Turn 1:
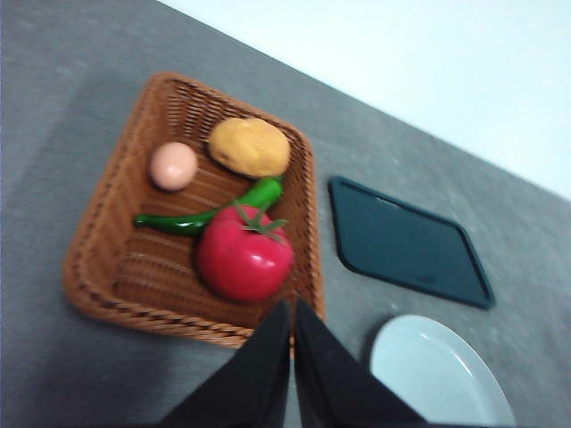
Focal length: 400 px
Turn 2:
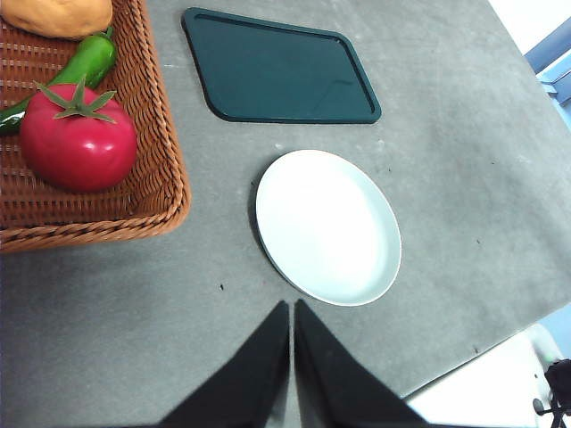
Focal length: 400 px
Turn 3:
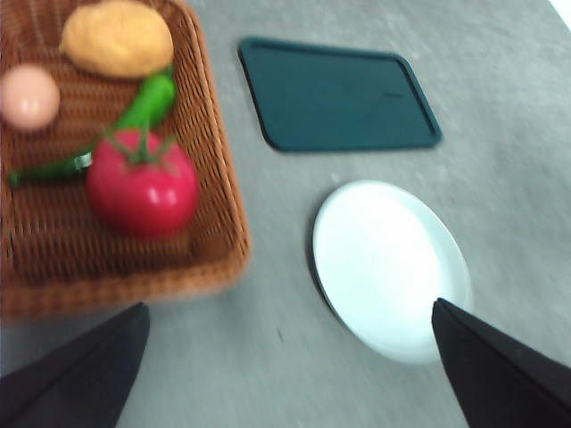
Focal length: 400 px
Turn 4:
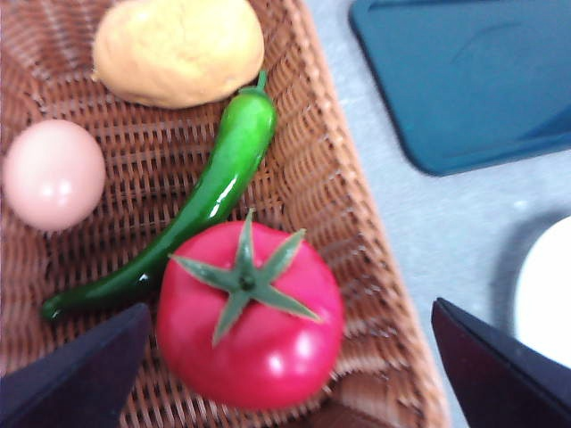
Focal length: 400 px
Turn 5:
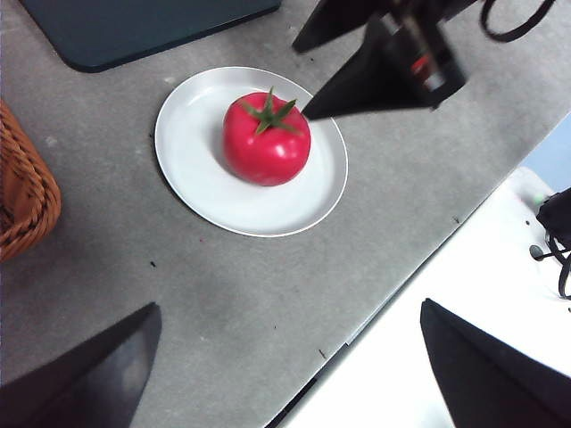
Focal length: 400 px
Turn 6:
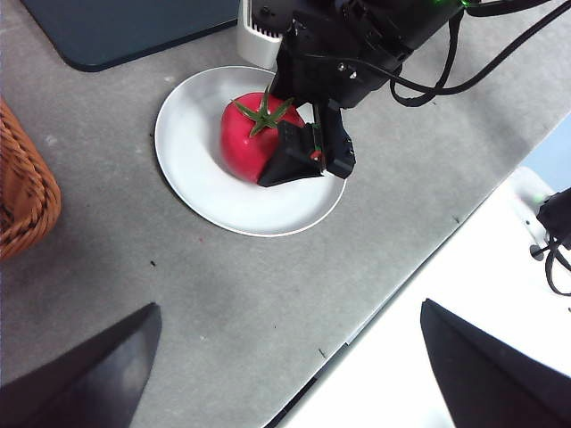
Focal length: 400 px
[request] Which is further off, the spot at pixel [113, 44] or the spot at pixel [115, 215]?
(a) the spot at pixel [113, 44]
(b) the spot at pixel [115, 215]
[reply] (a)
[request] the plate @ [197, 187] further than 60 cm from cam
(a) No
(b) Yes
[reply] (a)
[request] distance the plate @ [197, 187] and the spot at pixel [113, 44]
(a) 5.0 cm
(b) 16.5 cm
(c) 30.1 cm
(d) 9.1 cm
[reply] (b)
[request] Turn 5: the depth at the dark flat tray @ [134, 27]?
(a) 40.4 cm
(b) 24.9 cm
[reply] (a)
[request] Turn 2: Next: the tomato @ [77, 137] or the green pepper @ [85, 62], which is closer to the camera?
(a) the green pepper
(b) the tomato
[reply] (b)
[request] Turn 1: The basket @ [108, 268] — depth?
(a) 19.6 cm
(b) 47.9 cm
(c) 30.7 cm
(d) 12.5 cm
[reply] (c)
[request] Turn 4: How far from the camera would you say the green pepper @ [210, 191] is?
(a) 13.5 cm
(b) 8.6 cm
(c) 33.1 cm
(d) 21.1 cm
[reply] (d)
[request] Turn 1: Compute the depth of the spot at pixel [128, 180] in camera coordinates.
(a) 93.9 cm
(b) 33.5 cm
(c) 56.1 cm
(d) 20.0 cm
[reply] (b)
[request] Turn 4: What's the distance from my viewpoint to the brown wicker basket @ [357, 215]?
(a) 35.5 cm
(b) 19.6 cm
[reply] (b)
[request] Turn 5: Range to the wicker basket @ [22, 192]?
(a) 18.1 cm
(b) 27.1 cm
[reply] (b)
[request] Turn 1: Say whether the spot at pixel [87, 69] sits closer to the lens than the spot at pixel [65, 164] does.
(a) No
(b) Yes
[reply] (a)
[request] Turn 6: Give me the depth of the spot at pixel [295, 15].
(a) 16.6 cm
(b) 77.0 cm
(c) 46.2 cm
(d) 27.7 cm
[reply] (d)
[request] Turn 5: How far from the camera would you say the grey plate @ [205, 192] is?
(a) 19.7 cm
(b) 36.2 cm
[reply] (b)
